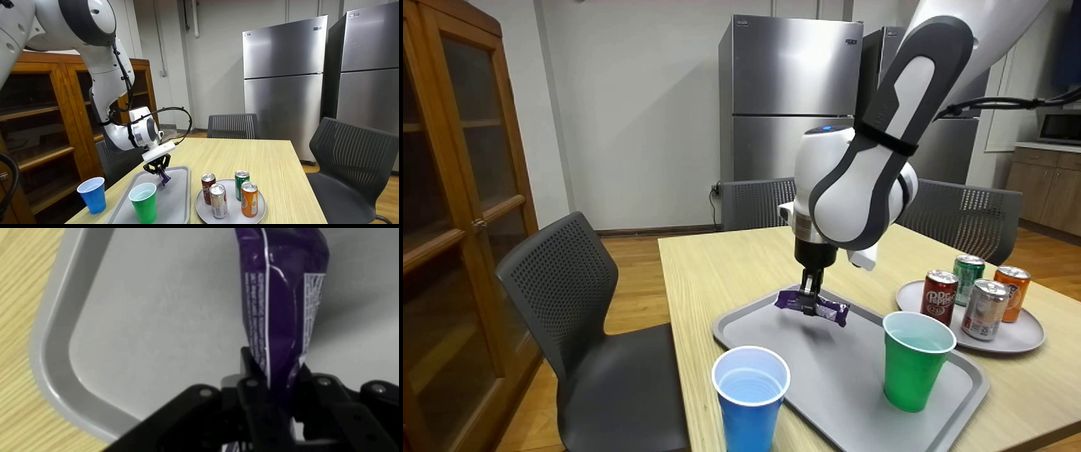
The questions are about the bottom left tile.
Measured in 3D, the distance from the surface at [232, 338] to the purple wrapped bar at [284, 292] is 8.8 cm.
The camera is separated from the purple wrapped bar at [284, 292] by 12.1 cm.
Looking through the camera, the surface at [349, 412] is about 9.7 cm away.
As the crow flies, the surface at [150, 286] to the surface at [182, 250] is 3.1 cm.
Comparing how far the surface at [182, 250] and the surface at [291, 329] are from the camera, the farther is the surface at [182, 250].
